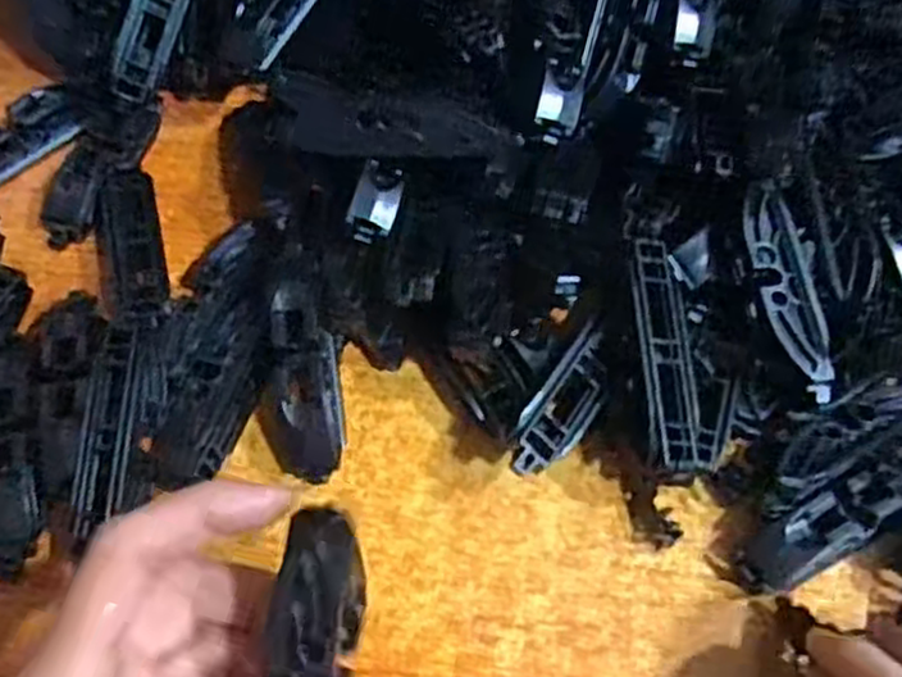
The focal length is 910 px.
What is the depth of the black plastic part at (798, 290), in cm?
30.7
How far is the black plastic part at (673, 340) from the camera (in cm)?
29.4
